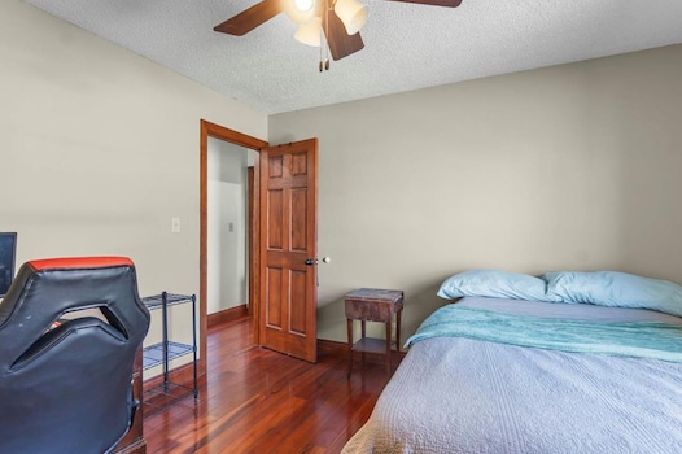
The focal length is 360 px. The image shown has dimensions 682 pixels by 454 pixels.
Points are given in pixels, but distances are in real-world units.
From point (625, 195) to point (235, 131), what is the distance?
3340 millimetres

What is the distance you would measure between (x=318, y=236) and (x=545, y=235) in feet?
6.68

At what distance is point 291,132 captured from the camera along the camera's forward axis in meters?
3.91

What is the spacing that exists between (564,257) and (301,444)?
234 centimetres

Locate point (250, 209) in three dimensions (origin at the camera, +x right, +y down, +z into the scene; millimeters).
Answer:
(-1329, -253, 5249)

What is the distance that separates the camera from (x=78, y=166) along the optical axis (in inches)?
89.9

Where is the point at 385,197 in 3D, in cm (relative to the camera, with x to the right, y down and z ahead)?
(43, -28, 344)

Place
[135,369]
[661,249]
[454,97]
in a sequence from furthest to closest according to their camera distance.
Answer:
[454,97]
[661,249]
[135,369]

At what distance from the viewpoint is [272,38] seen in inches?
94.6

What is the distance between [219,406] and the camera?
8.27 feet

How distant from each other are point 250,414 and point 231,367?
91cm

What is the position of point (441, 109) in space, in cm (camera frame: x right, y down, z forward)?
(90, -105, 322)

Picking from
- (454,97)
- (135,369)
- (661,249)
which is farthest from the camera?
(454,97)

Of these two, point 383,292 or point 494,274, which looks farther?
point 383,292

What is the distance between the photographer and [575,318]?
208 centimetres

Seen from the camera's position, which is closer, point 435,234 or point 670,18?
point 670,18

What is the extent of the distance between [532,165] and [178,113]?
2.93 meters

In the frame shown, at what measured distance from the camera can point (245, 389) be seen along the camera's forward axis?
2782 mm

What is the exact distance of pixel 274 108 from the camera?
12.5 feet

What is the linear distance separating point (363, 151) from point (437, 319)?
1973mm

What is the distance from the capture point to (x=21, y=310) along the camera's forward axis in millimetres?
950

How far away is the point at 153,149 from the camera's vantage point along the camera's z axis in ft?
9.03
